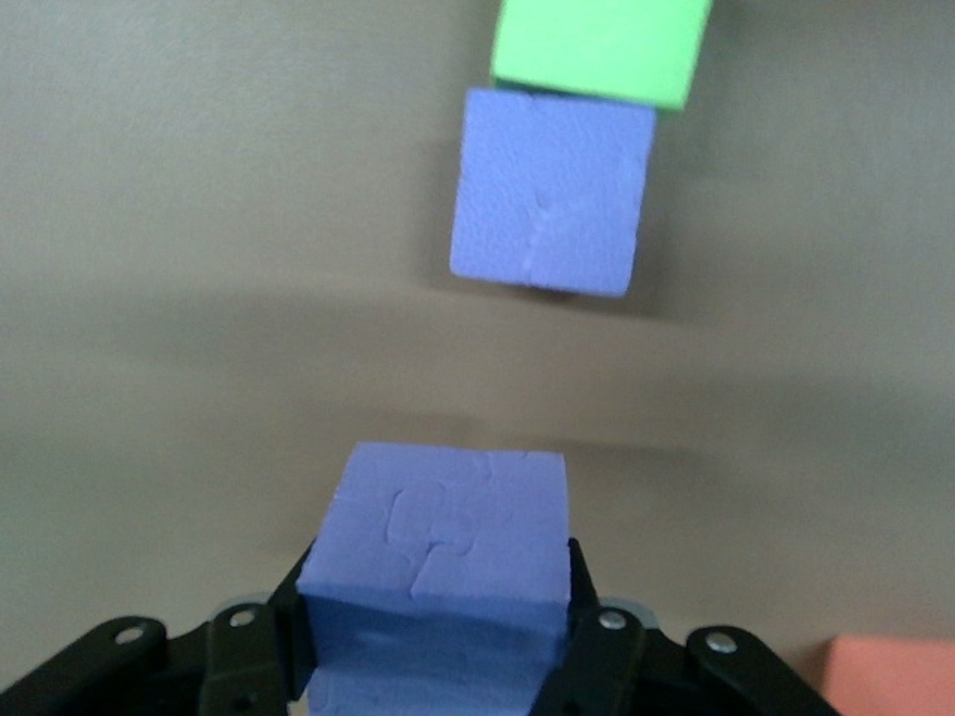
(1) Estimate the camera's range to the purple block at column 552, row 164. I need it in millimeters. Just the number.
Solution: 179
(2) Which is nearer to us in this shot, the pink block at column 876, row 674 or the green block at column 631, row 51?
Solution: green block
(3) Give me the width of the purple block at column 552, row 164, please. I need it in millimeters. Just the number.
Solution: 57
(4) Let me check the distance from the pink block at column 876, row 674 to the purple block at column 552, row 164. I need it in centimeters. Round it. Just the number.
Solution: 27
